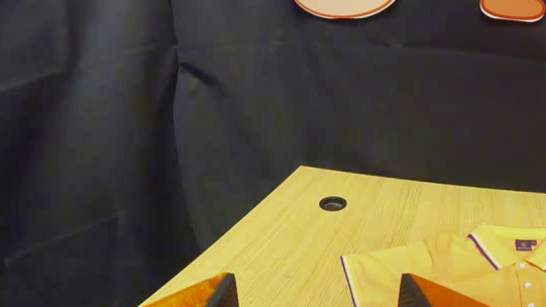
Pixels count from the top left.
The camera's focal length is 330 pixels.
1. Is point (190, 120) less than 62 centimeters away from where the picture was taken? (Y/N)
N
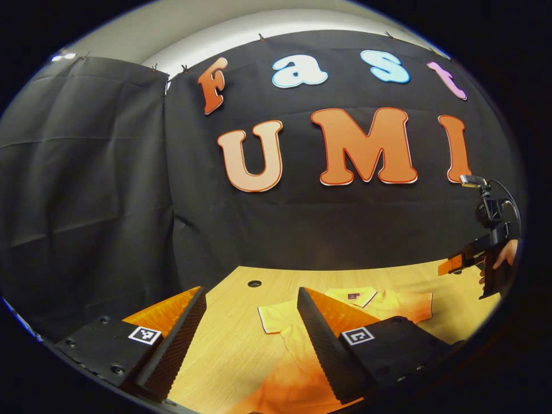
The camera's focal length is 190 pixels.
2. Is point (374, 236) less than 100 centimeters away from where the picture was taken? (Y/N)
Y
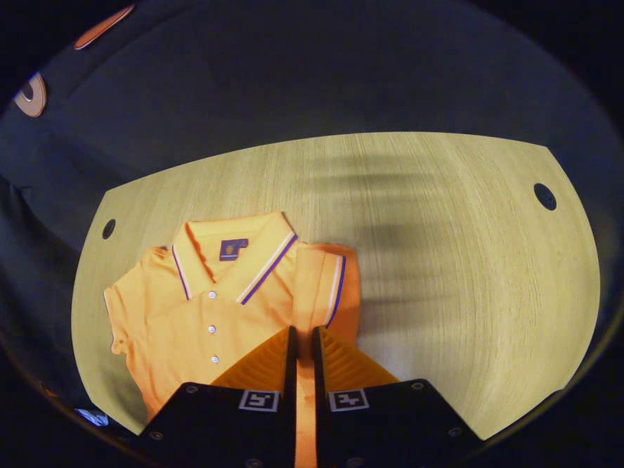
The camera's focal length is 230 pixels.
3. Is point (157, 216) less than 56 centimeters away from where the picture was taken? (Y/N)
Y
